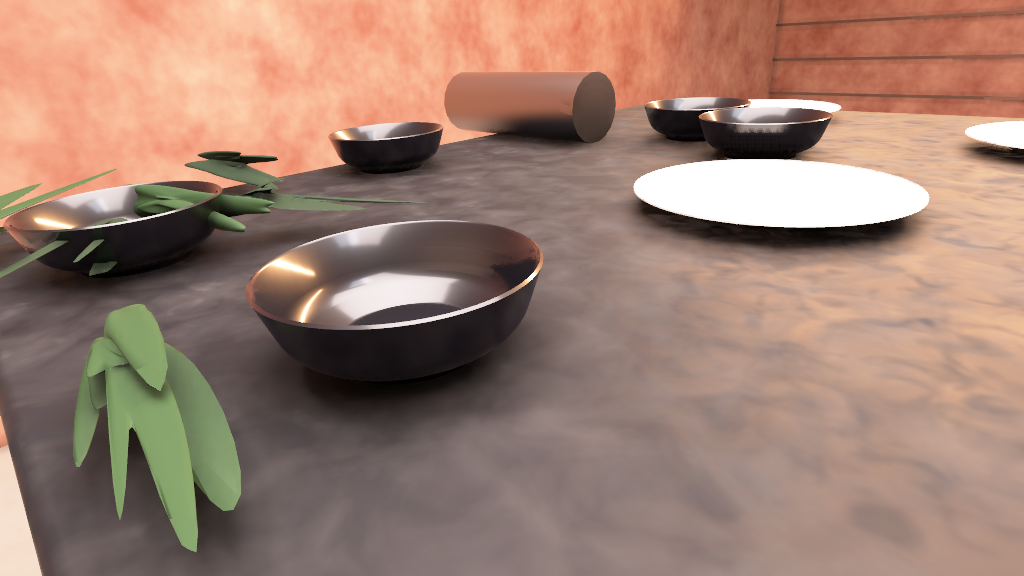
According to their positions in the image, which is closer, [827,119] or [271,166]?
[827,119]

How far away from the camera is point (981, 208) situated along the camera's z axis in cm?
53.4

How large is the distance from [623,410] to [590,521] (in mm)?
73

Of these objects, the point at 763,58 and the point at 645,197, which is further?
the point at 763,58

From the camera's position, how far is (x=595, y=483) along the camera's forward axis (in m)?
0.237

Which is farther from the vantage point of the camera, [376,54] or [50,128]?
[376,54]

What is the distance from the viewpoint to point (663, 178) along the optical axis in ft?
2.095

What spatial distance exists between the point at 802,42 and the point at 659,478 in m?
4.592

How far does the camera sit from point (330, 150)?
81.08 inches

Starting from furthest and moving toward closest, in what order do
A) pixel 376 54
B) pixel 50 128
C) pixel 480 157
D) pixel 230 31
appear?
1. pixel 376 54
2. pixel 230 31
3. pixel 50 128
4. pixel 480 157

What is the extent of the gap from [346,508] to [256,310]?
11.0 cm

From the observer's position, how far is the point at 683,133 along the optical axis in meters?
0.902

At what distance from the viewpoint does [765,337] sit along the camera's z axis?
33.9 centimetres

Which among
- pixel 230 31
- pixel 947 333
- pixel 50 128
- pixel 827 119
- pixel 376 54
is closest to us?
pixel 947 333

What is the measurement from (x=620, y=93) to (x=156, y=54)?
216.7cm

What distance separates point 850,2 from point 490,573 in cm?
457.8

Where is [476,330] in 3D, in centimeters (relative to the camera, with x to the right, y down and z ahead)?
(-1.7, 2.0, 28.3)

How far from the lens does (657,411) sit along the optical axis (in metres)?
0.279

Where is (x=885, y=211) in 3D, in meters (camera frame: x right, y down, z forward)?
(0.310, -0.064, 0.488)

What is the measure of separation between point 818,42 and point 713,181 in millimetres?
4075

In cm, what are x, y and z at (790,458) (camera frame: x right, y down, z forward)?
(11.6, 7.1, 24.4)

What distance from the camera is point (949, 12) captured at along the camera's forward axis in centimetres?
341.5

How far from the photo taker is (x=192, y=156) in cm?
176.3
